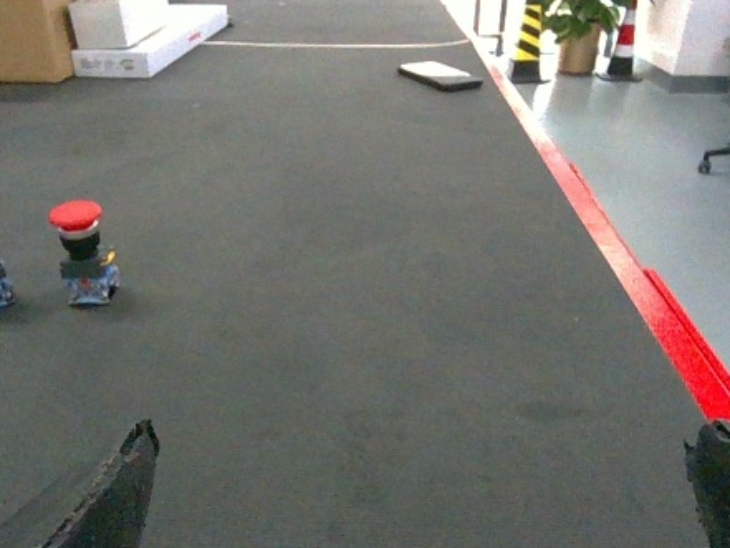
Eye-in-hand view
The spot at <50, 50> or the spot at <244, 123>: which one is farther away from the camera? Format: JSON
Answer:
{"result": "spot at <50, 50>"}
How far is the spot at <128, 38> from where the picture was taken in m? Format: JSON
Answer:
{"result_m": 1.156}
Relative to the camera, is the spot at <110, 58> nearer than the spot at <341, 287>? Format: JSON
Answer:
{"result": false}
What's the distance to the spot at <240, 14> from the camera position in m? Format: JSON
Answer:
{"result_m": 1.798}
the depth at the spot at <512, 217> in m? Format: JSON
Answer:
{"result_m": 0.694}
